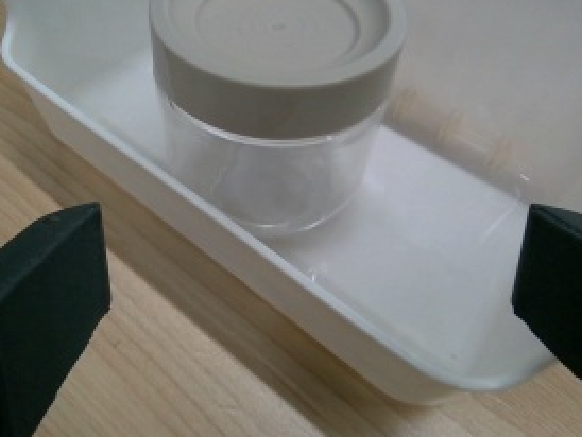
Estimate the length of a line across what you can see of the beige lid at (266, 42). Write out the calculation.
Real size: about 7.1 cm
Endpoints: (153, 42), (402, 42)
Size in pixels = 402 - 153 = 249 px
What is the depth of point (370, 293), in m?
0.182
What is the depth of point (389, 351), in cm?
11.8
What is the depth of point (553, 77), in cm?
18.5
